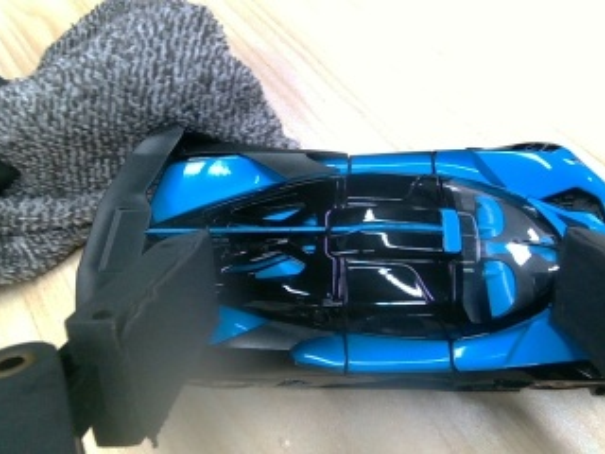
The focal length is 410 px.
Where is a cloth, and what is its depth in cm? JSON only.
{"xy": [140, 70], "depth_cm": 11.0}
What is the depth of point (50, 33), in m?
0.193
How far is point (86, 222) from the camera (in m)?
0.130
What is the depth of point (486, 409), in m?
0.111
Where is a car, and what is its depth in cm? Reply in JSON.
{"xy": [384, 250], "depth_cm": 9.6}
